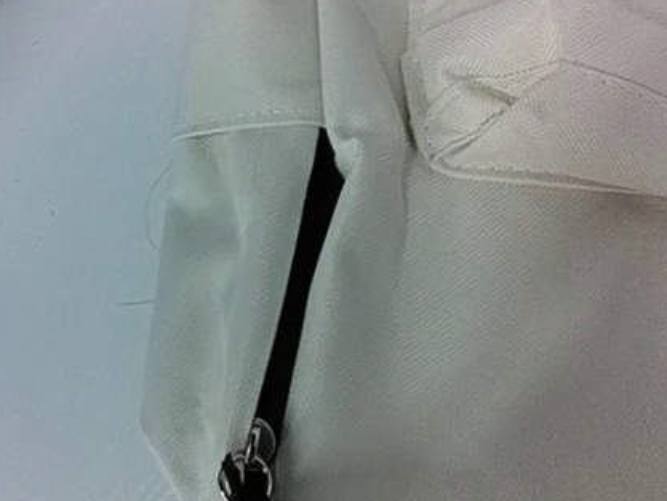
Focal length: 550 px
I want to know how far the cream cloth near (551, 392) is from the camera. ~12.9 centimeters
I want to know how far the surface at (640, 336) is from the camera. ~12.6 centimeters
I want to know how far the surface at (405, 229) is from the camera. ~15.0 centimeters
